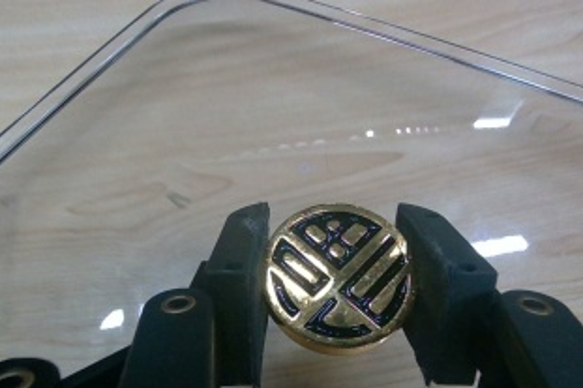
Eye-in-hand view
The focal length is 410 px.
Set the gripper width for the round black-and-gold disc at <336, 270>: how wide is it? The span of the round black-and-gold disc at <336, 270> from edge to edge is 31 millimeters.
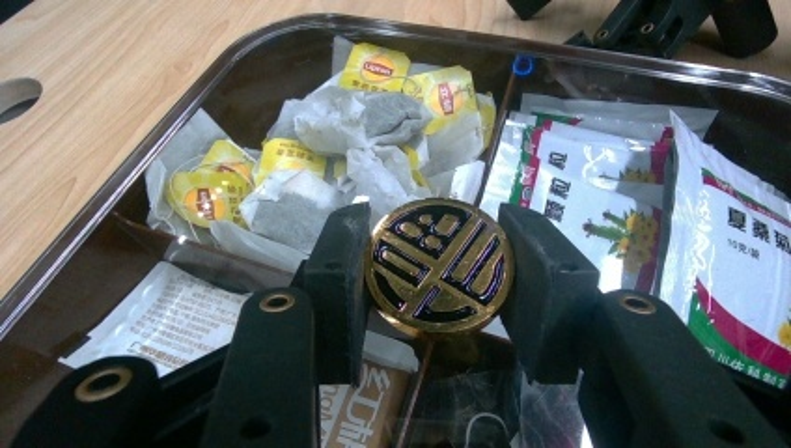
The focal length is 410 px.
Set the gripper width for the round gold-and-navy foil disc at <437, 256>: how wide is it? The span of the round gold-and-navy foil disc at <437, 256> from edge to edge is 28 millimeters.
